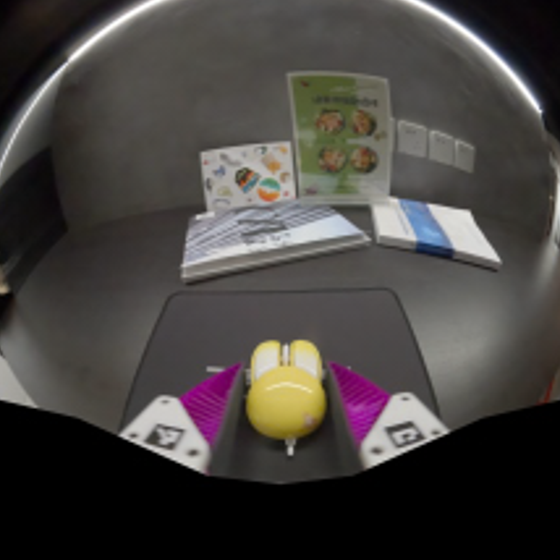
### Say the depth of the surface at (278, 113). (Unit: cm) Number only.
42.4

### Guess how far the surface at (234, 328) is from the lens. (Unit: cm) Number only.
24.3

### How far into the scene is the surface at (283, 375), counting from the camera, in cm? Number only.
13.1

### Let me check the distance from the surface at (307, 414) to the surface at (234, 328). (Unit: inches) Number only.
5.7

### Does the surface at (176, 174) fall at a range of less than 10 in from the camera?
nope

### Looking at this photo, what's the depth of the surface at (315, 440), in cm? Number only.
14.6

